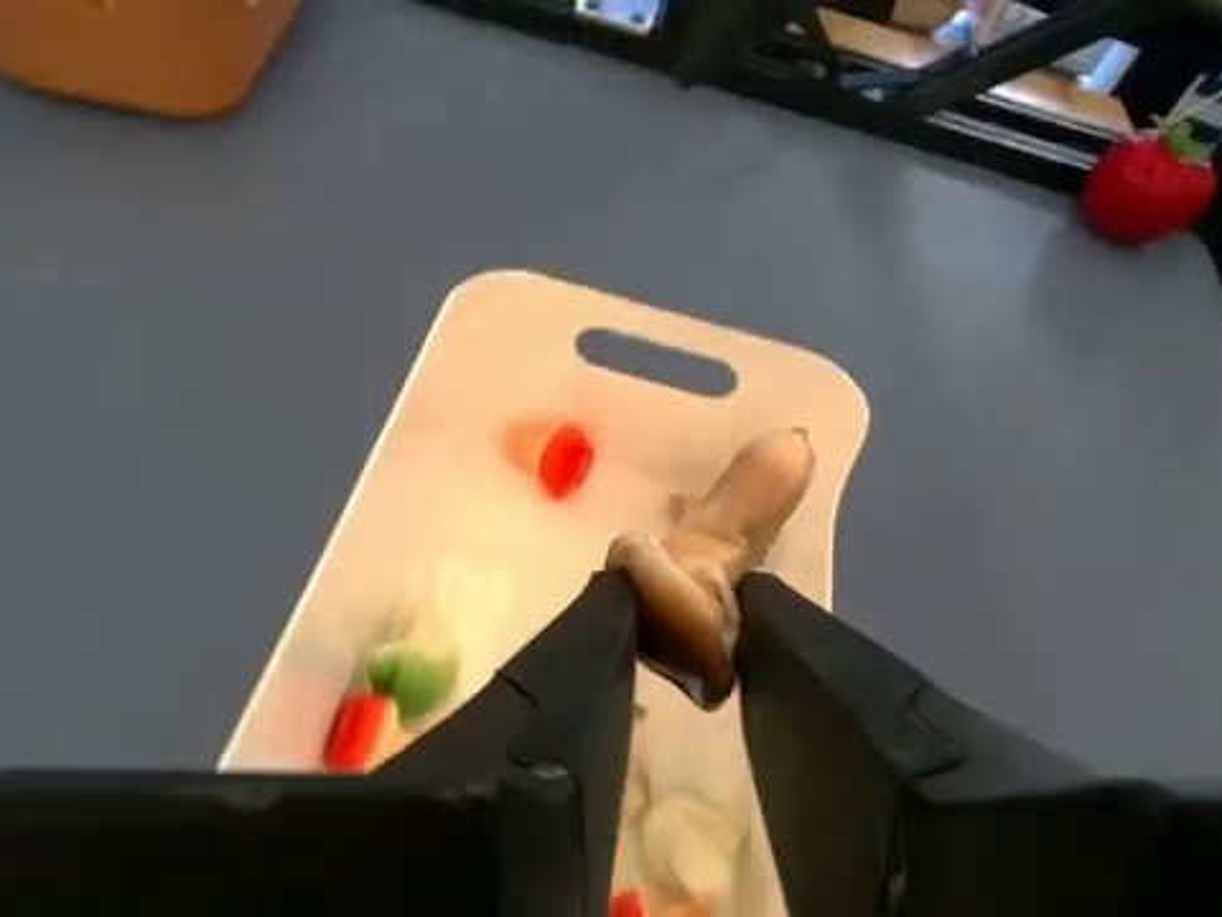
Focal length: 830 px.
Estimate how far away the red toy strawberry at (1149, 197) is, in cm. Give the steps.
Real size ≈ 6.3 cm
Edge pixels: (1129, 137), (1161, 234)
Size in pixels = √((1161 - 1129)² + (234 - 137)²) = 102 px
Depth = focal length × real size / size in pixels = 830 × 6.3 / 102 = 51.3 cm
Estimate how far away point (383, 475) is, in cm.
22.8
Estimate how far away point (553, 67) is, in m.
0.51
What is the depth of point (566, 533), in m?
0.30
